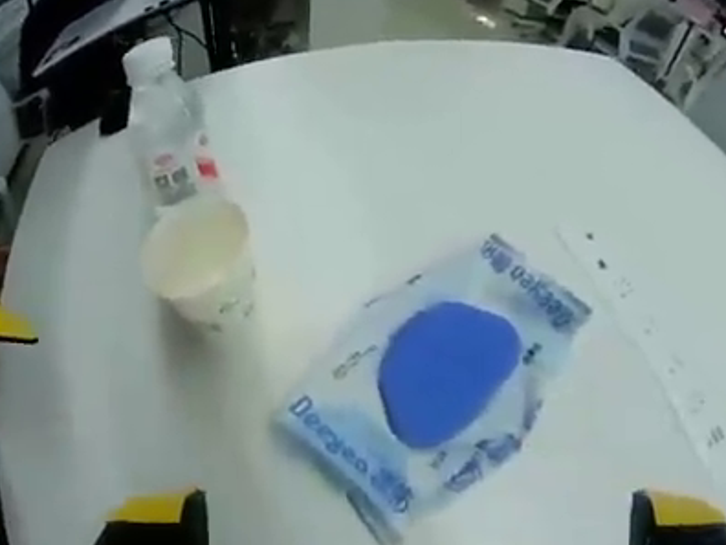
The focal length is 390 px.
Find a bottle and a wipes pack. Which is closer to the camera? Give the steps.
Bottle: pixel (165, 114), depth ~ 17.2 cm
Wipes pack: pixel (422, 399), depth ~ 24.0 cm
Comparison: 17.2 < 24.0
Answer: bottle
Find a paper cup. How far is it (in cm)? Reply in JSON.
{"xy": [195, 254], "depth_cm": 19.1}
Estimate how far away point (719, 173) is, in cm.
51.4
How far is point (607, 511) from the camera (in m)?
0.232
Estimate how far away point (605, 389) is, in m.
0.278
